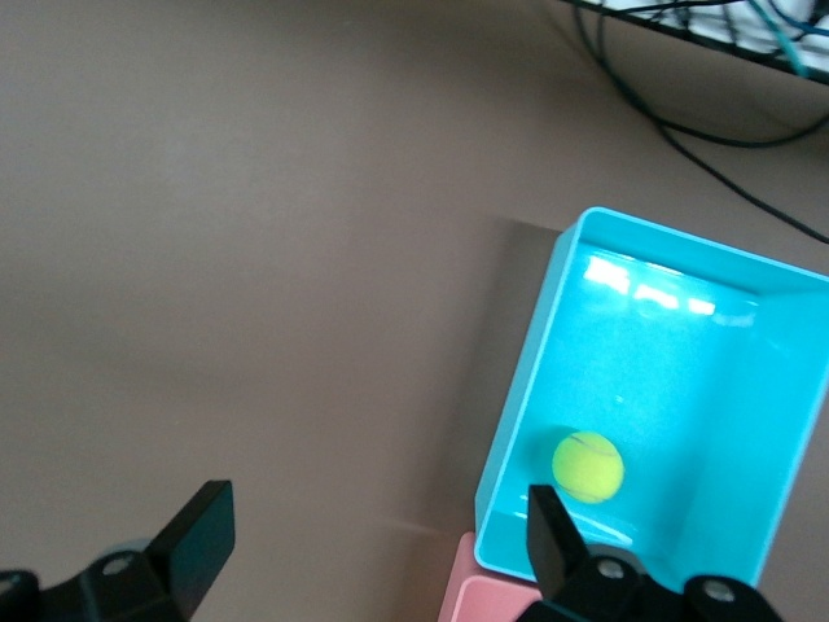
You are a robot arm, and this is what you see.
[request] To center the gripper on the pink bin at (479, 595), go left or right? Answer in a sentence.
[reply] To center on the pink bin at (479, 595), the arm must translate right.
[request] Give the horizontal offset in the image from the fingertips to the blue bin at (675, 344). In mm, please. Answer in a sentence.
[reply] For the fingers to line up with the blue bin at (675, 344), the hand should shift 280 mm right.
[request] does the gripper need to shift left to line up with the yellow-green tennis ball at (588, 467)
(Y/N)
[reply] N
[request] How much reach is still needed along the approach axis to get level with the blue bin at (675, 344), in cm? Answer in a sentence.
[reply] Along the gripper's pointing direction, the blue bin at (675, 344) lies ahead of the fingertips by 35.0 cm.
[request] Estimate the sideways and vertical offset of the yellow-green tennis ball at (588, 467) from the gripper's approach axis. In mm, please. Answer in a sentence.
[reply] To center the yellow-green tennis ball at (588, 467) on the tool axis, the gripper moves 172 mm right and 117 mm down.
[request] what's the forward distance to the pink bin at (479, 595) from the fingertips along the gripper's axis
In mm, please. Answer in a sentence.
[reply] Moving straight along its axis, the tool tip reaches the level of the pink bin at (479, 595) after 334 mm.
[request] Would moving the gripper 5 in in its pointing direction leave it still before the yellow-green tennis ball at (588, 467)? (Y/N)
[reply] Y
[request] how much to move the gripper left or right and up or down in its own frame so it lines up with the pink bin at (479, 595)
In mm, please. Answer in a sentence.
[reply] Aligning the claw with the pink bin at (479, 595) in the tool frame takes 80 mm right and 281 mm down.
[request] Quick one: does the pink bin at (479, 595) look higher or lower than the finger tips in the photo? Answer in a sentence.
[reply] In the photo, the pink bin at (479, 595) appears lower than the finger tips.
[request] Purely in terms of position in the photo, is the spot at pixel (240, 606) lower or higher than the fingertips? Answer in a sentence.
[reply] In the photo, the spot at pixel (240, 606) appears lower than the fingertips.
